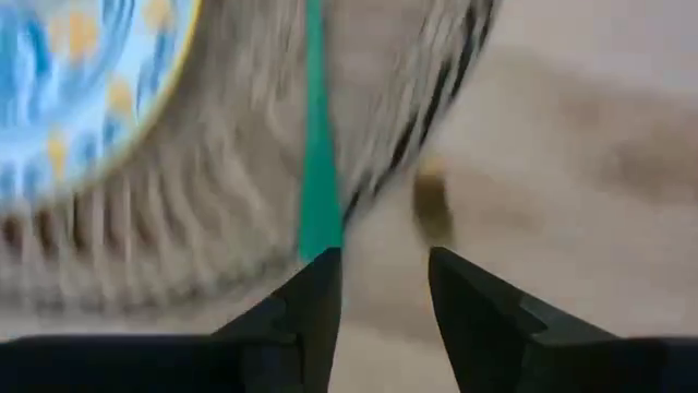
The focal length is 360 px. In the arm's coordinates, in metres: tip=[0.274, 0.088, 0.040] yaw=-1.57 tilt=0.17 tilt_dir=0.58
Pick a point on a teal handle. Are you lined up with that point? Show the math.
Teal handle: at (321, 236)
Spot straight below the gripper: (387, 217)
Error right in the image ≈ -0.029 m
Error up in the image ≈ -0.009 m
Image right, in the arm's axes = (cos(yaw), sin(yaw)) = (cos(-1.57), sin(-1.57)) = (0.001, -1.000)
Image up, in the arm's axes = (-sin(yaw), cos(yaw)) = (1.000, 0.001)
Move = error right × image right + error up × image up = -0.029 × (0.001, -1.000) + (-0.009) × (1.000, 0.001) = (-0.009, 0.029) m
Target = tip + move = (0.274, 0.088) + (-0.009, 0.029) = (0.265, 0.117) m
Length of the move = √((-0.009)² + 0.029²) = 0.030 m
Lined up (within 0.02 m)? 0.030 ≥ 0.02, so no
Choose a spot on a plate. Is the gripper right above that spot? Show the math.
Plate: at (93, 52)
Spot straight below the gripper: (387, 217)
Error right in the image ≈ -0.116 m
Error up in the image ≈ 0.068 m
Image right, in the arm's axes = (cos(yaw), sin(yaw)) = (cos(-1.57), sin(-1.57)) = (0.001, -1.000)
Image up, in the arm's axes = (-sin(yaw), cos(yaw)) = (1.000, 0.001)
Move = error right × image right + error up × image up = -0.116 × (0.001, -1.000) + 0.068 × (1.000, 0.001) = (0.068, 0.116) m
Target = tip + move = (0.274, 0.088) + (0.068, 0.116) = (0.342, 0.204) m
Length of the move = √(0.068² + 0.116²) = 0.134 m
Lined up (within 0.02 m)? 0.134 ≥ 0.02, so no
